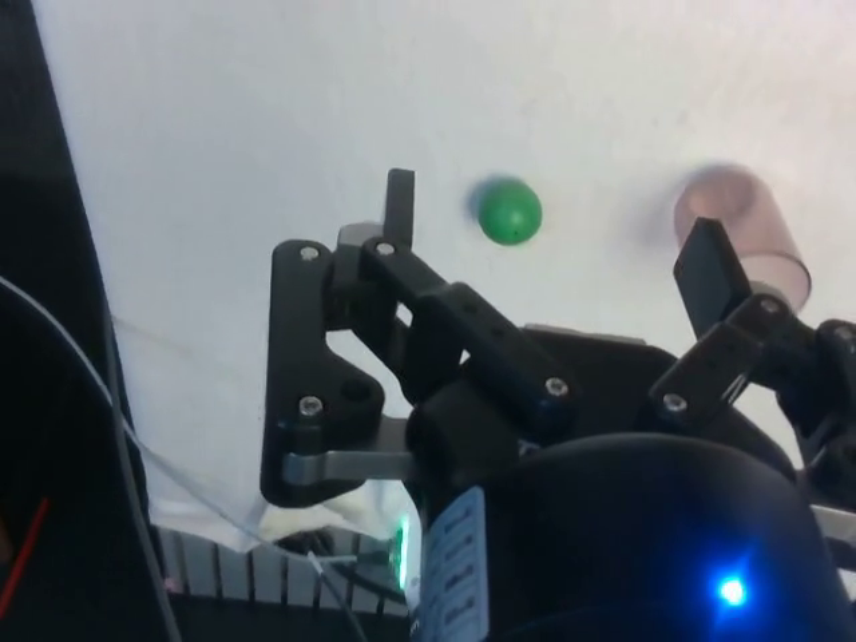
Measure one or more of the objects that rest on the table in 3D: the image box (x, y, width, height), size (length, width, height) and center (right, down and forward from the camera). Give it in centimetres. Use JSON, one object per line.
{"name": "green ball", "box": [479, 179, 63, 67], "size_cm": [4.0, 3.2, 3.4], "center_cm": [5.6, -7.6, 55.4]}

